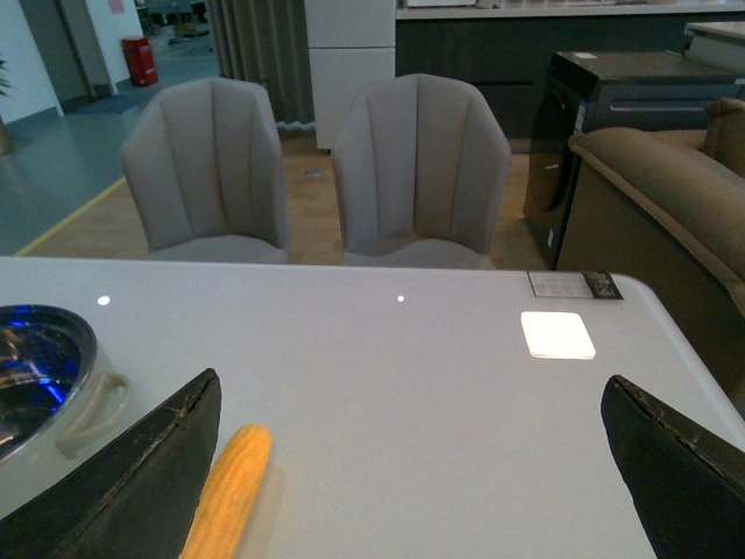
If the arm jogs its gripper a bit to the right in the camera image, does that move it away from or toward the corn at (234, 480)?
away from
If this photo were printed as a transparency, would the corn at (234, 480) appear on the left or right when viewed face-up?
left
